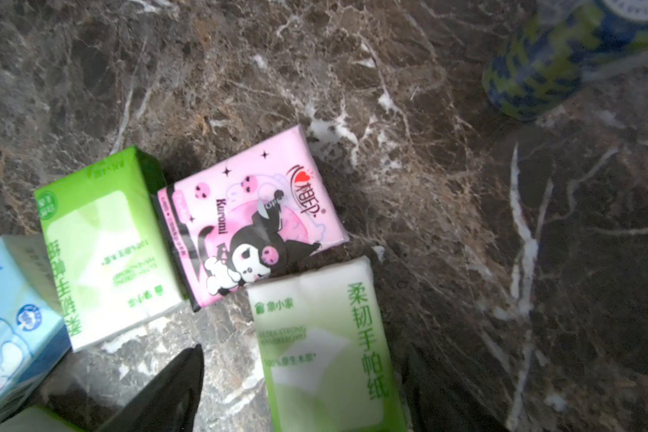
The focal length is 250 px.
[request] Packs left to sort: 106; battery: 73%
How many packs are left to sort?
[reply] 106 packs
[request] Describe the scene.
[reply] Several small packs of tissues lie on a dark brown marble-patterned surface with pale veins. Two are green and white, one is pink with a cartoon character, and a light blue pack is partly visible at the left edge. A blue and yellow-green patterned object sits in the top right corner, and dark gripper fingers show at the bottom.
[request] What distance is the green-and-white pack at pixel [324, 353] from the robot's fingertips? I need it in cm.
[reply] approx. 0.9 cm
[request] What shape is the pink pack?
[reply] Rectangular, like a flat box
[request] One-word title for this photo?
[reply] Tissues
